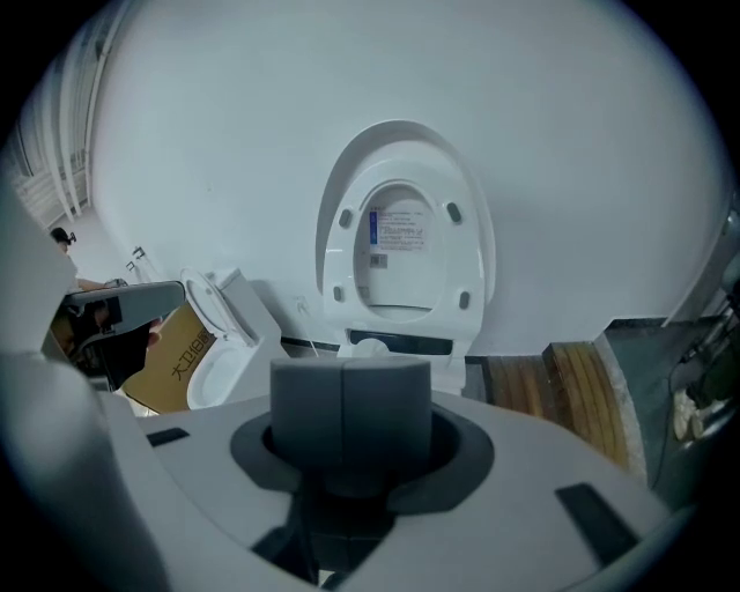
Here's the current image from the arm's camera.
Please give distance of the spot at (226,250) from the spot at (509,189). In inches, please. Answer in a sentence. The spot at (226,250) and the spot at (509,189) sit about 43.3 inches from each other.
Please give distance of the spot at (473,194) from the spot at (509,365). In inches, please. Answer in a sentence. The spot at (473,194) and the spot at (509,365) sit about 33.9 inches from each other.
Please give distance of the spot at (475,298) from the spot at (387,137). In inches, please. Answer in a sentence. The spot at (475,298) and the spot at (387,137) sit about 15.4 inches from each other.
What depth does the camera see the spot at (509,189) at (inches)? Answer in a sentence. The camera sees the spot at (509,189) at a depth of 12.8 inches.
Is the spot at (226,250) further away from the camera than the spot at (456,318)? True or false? True.
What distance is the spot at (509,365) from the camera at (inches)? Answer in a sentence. The distance between the lens and the spot at (509,365) is 28.0 inches.
